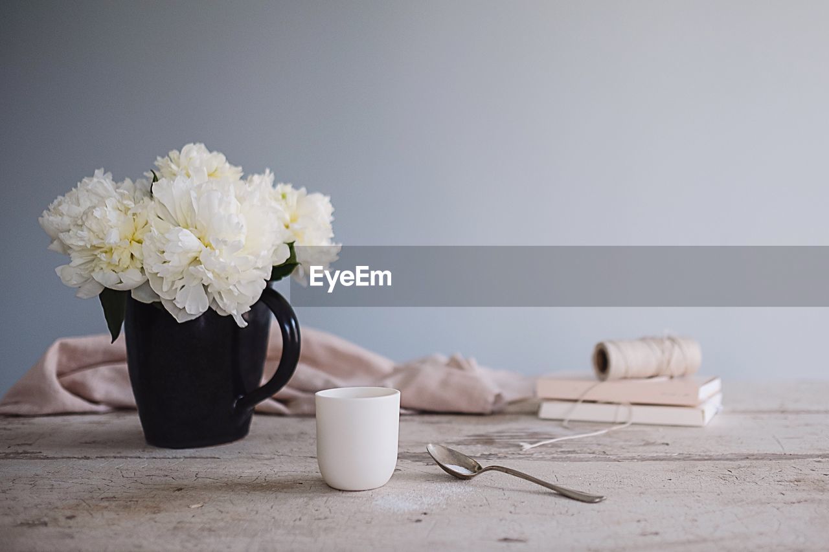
The physical width of the white ceramic mug @ column 357, row 436 comes out to 6.6 centimetres.
The black ceramic jug @ column 204, row 371 is approximately 16.9 centimetres in width.
At its longest, the spool of twine @ column 646, row 358 measures roughly 12.3 centimetres.
The real width of the spool of twine @ column 646, row 358 is roughly 4.5 centimetres.
